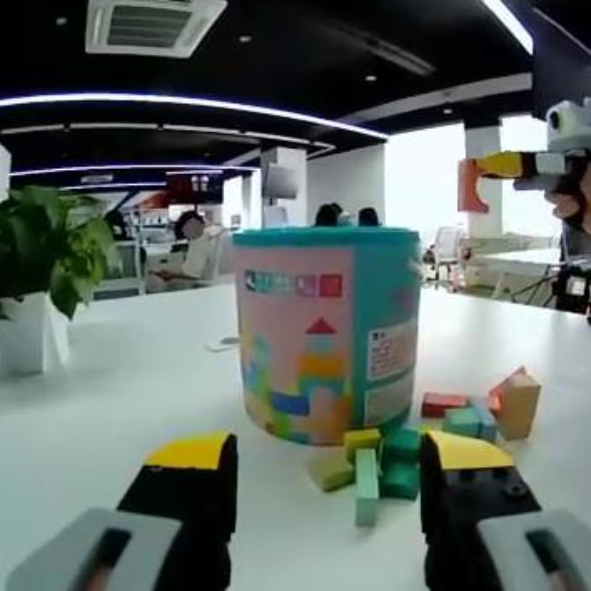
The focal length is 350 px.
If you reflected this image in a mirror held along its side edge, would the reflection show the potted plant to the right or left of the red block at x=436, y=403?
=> right
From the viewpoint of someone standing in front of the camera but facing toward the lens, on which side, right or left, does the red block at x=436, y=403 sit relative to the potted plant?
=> left
